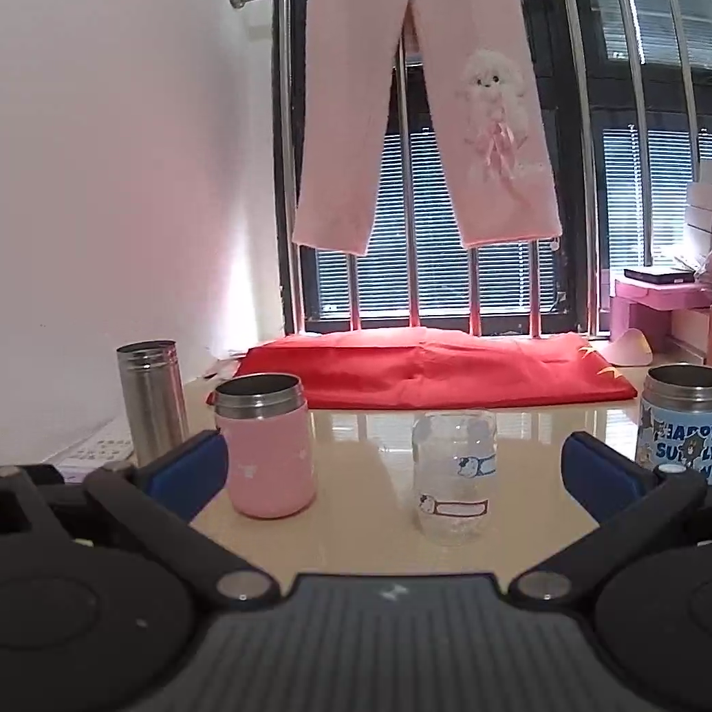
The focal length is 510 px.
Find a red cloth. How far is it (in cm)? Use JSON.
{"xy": [415, 369], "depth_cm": 84.2}
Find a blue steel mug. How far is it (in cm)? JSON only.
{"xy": [687, 402], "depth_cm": 33.6}
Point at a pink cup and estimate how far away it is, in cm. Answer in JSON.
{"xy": [263, 418], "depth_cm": 39.6}
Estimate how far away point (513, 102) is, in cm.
92.4
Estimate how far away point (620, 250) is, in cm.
113.4
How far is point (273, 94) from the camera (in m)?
1.172
